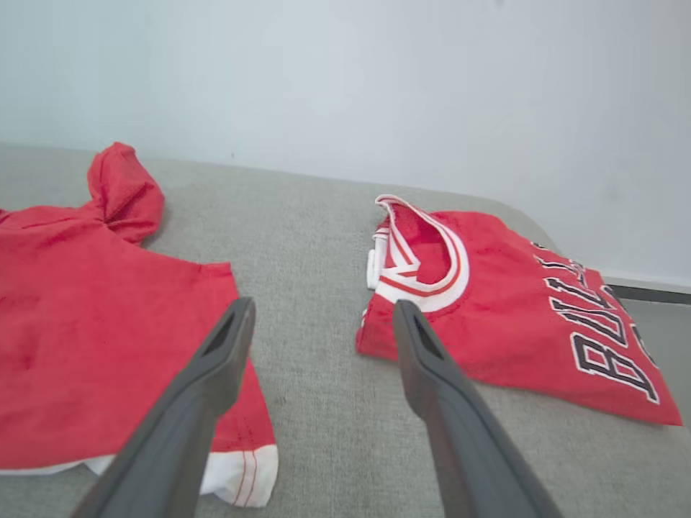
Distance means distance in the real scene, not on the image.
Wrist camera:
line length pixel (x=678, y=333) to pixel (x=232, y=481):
1118 mm
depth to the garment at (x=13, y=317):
186 mm
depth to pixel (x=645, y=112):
617 mm
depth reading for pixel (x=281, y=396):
202 mm
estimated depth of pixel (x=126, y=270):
224 mm
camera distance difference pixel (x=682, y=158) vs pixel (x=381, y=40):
136 mm
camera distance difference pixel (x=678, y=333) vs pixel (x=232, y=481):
706 mm
